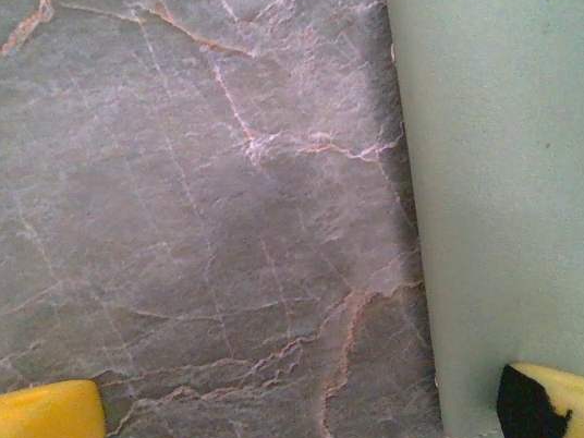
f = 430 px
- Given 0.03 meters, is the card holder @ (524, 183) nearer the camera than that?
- no
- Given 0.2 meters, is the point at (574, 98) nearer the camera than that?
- yes
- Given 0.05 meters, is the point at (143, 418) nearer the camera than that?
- no
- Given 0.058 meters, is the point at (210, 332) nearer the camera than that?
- no
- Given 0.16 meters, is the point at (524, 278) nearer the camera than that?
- yes
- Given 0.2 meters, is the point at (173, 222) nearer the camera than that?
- yes
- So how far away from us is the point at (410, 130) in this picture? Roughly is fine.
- about 0.09 meters
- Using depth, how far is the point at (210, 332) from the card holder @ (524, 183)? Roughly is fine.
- about 0.07 meters
